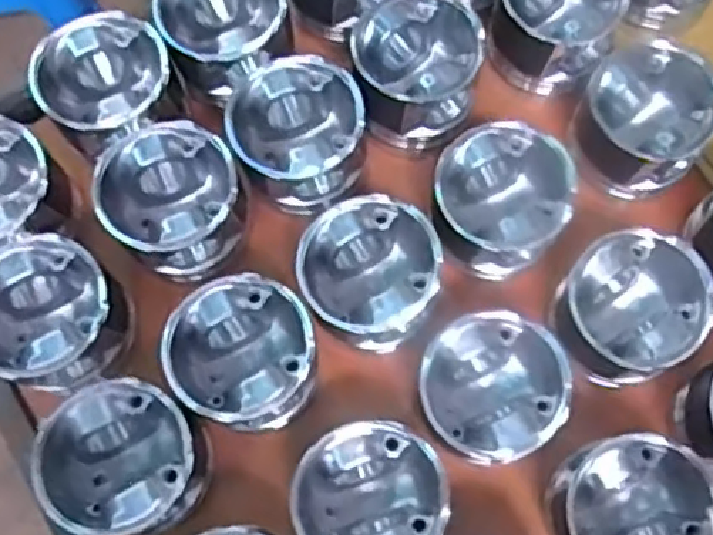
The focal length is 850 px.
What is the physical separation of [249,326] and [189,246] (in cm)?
6.7

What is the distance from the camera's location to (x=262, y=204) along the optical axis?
647 mm

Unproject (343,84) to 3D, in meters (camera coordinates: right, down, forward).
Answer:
(-0.009, -0.131, 0.609)

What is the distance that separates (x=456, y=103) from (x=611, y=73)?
11.1 cm

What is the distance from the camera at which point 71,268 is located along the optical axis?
600 mm

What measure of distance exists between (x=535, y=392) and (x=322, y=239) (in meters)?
0.175

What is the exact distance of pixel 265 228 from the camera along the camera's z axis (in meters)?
0.651

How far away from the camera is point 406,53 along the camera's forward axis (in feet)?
2.073

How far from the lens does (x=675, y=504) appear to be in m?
0.548

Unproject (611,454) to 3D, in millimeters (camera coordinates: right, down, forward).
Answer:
(158, 116, 525)

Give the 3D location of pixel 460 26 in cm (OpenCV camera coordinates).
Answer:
(7.7, -17.8, 62.6)

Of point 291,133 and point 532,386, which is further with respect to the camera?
point 291,133

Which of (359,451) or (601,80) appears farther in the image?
(601,80)

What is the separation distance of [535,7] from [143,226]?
333mm

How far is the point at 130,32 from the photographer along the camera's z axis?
2.043 feet

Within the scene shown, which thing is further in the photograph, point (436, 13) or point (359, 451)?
point (436, 13)

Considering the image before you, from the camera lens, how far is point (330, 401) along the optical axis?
0.629m

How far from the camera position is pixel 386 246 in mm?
601

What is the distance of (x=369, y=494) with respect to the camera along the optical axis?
56.9 centimetres

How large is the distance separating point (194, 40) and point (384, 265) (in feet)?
0.749
